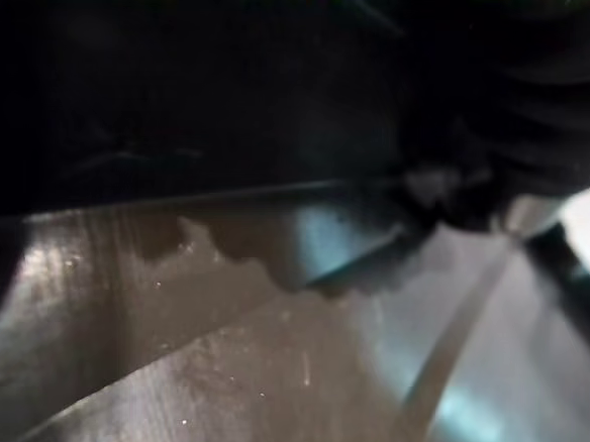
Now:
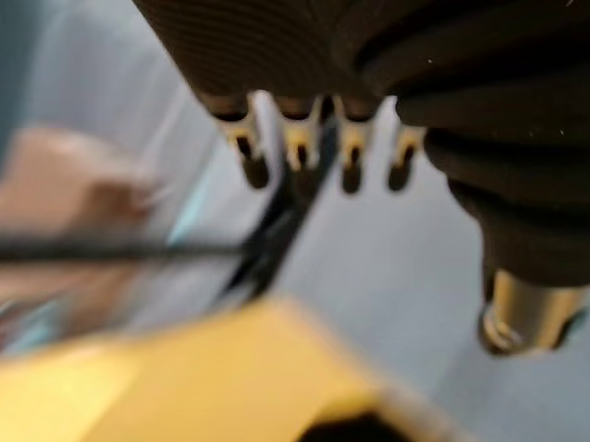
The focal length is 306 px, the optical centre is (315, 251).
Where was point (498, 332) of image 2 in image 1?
moved
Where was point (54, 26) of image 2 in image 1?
out of view
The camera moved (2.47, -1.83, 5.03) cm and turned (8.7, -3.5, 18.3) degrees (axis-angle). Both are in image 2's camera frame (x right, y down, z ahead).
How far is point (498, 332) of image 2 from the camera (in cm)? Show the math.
Match in image 1: it moved, so can't triangulate
Depth ≈ 9.5 cm
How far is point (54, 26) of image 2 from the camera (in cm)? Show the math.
Match in image 1: out of view, so can't triangulate
Depth ≈ 97.1 cm
